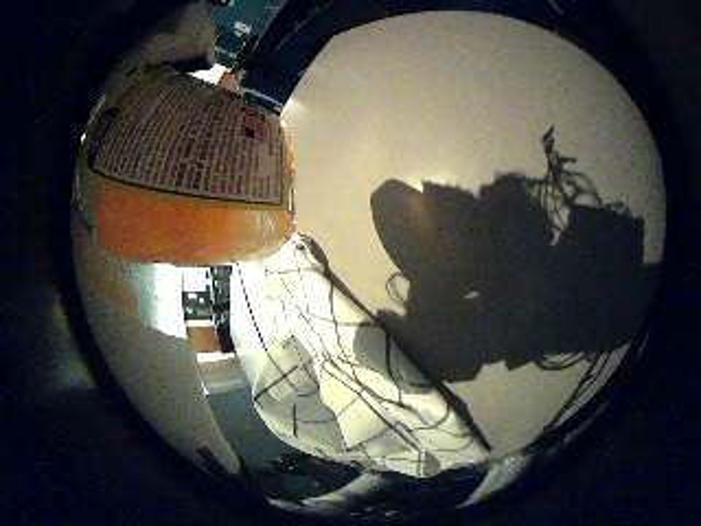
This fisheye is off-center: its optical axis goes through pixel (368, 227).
[request] what is distance between the surface at 259,334 and the surface at 393,108
(in meters) Answer in JSON.
[reply] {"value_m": 0.589}
[request] Work out how far the surface at 299,323 is from the surface at 242,321. (in meters) Answer in JSON.
[reply] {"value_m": 0.537}
[request] How far from the surface at 500,283 is the surface at 434,174 (meters)? Answer in JSON.
[reply] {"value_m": 0.097}
[request] Which of the surface at 393,108 or the surface at 299,323 is the shorter distance from the camera? Answer in JSON.
[reply] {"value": "surface at 393,108"}
[request] Where along the depth axis is the surface at 259,334, counting from the camera (meters)? Answer in JSON.
[reply] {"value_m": 0.342}
[request] How far off is the surface at 242,321 from whoever took this picture (meters)? Answer in JSON.
[reply] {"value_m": 0.469}
[request] Estimate the distance between the camera and the surface at 500,283. (in meters) Answer in JSON.
[reply] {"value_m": 0.090}
